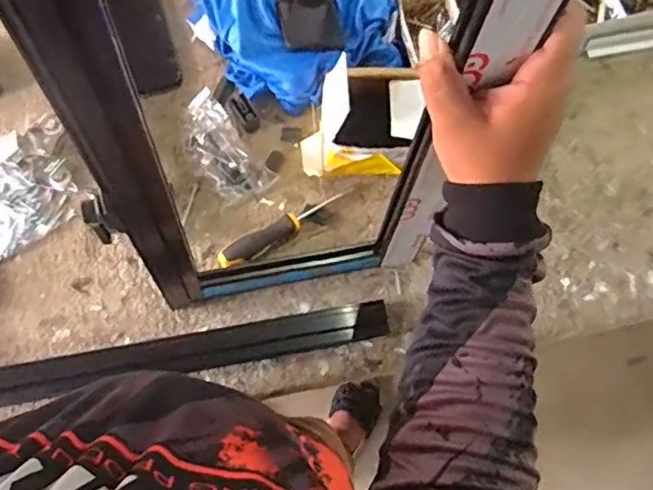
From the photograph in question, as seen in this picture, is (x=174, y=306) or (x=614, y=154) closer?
(x=174, y=306)

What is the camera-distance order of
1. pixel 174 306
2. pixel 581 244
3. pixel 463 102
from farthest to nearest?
pixel 581 244 > pixel 174 306 > pixel 463 102

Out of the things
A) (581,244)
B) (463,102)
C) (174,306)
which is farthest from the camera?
(581,244)

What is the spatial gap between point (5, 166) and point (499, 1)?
645 millimetres

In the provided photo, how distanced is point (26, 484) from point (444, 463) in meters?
0.258

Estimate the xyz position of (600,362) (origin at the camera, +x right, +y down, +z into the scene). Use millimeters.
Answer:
(709, 312, 1523)

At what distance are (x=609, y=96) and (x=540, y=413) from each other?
1008 millimetres

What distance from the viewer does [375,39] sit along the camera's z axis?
766 mm

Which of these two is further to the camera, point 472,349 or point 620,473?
point 620,473

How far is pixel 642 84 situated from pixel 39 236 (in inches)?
32.43

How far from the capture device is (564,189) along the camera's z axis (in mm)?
765

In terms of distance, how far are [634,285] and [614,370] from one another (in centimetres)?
91.4

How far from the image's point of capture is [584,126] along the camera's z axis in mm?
794

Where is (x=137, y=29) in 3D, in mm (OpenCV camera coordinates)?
(-258, -290, 759)

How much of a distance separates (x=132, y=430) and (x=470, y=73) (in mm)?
304

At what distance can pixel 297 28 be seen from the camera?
88.8 cm

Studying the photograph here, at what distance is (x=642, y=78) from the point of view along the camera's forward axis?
2.687 ft

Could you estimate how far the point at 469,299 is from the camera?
389 mm

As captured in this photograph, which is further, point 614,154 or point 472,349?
point 614,154

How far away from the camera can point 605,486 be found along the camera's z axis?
1.484 m

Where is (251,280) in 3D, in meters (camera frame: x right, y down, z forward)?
(-0.092, 0.044, 0.670)

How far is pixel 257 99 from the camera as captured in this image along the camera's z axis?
2.530 feet

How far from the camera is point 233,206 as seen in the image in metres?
0.724
